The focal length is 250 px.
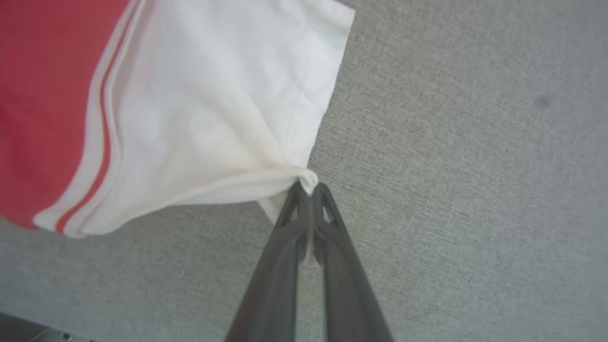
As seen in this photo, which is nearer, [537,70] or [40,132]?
[40,132]

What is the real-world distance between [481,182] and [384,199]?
63 millimetres

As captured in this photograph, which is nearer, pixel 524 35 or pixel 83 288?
pixel 83 288

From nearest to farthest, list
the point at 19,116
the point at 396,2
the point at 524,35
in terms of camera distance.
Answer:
the point at 19,116 < the point at 396,2 < the point at 524,35

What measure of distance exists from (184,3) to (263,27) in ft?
0.113

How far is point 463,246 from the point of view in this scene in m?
0.142

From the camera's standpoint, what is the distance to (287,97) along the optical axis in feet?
0.374

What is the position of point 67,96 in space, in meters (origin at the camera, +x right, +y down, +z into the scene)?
(-0.099, -0.031, 0.099)

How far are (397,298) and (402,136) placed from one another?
8.5 cm

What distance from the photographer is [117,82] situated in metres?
0.102

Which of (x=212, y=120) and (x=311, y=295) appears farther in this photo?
(x=311, y=295)

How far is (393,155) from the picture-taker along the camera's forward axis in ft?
0.416

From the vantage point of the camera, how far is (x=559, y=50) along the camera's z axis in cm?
15.6

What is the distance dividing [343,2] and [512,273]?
7.27 inches

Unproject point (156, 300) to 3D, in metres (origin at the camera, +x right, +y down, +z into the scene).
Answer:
(-0.069, 0.061, 0.117)

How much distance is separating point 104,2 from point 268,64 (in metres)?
0.073

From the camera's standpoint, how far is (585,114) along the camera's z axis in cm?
16.5

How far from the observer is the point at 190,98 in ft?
0.347

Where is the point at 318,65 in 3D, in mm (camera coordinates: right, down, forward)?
(7, -49, 116)

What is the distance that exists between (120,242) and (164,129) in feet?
0.186

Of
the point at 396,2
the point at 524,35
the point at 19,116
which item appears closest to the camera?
the point at 19,116

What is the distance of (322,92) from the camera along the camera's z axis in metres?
0.118

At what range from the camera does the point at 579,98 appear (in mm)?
163
